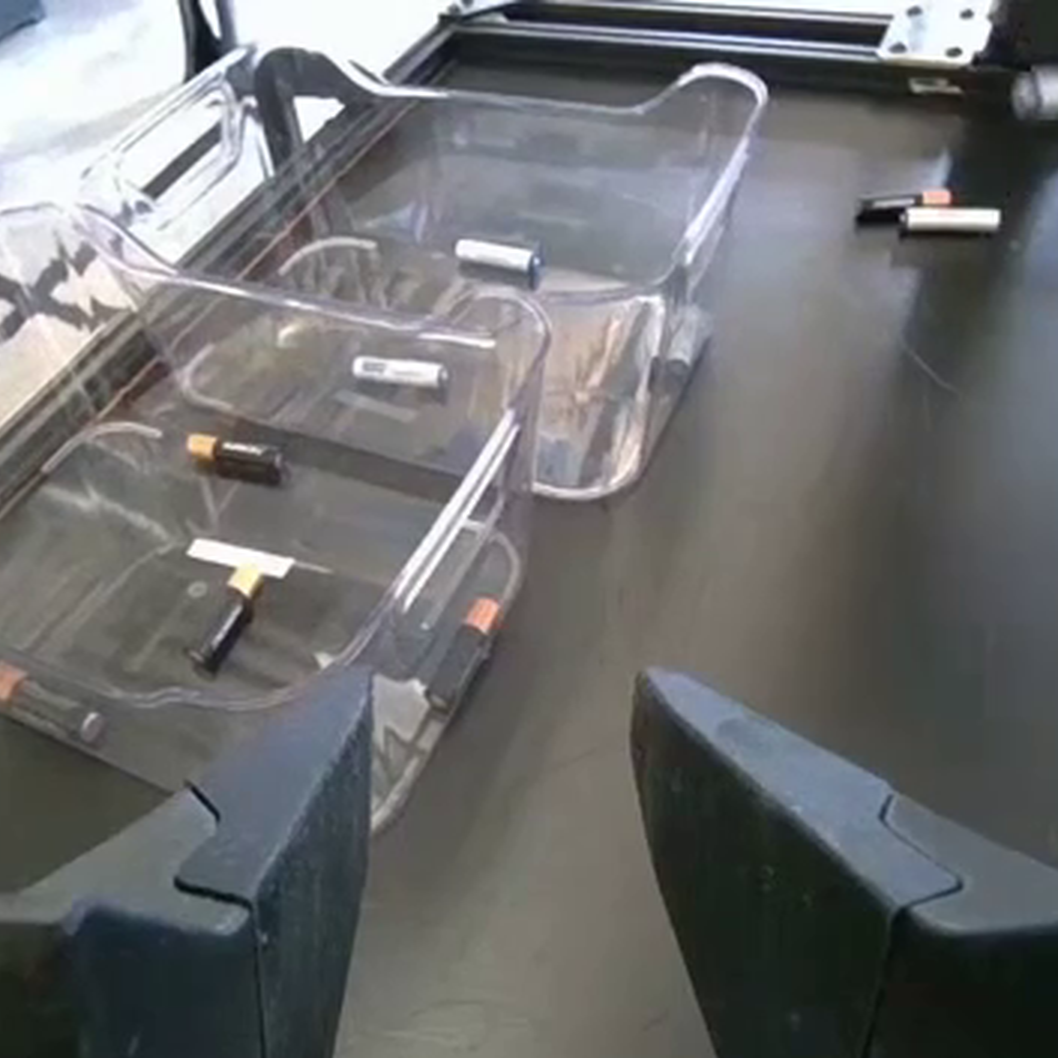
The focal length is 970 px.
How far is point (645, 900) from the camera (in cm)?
28.3
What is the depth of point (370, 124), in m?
0.575
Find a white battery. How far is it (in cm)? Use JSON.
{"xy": [397, 373], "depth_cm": 38.2}
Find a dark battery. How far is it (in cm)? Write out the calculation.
Pixel: (463, 657)
Opposite edges: (435, 708), (495, 604)
Apparent size = sqrt((495 - 435)^2 + (708 - 604)^2) = 120 px
True size ≈ 4.2 cm
Depth = focal length * true size / apparent size = 970 * 4.2 / 120 = 34.0 cm
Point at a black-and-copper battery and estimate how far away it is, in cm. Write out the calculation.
Pixel: (232, 615)
Opposite edges: (202, 666), (257, 569)
Apparent size = sqrt((257 - 202)^2 + (666 - 569)^2) = 112 px
True size ≈ 4.3 cm
Depth = focal length * true size / apparent size = 970 * 4.3 / 112 = 37.2 cm
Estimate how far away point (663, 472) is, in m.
0.394
